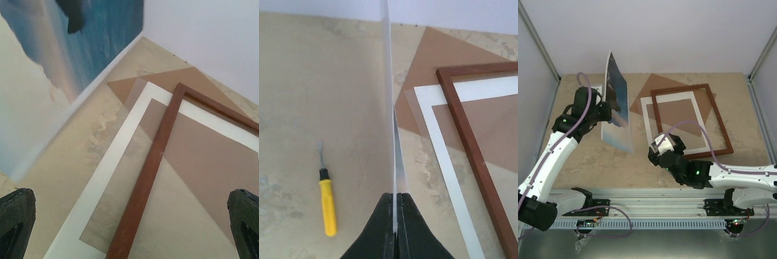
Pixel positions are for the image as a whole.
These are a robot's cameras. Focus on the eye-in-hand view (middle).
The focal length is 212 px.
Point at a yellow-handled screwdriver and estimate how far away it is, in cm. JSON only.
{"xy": [327, 207], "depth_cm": 31.1}
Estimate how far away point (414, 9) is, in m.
0.493
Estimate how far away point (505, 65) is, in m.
0.522
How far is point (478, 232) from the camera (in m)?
0.352
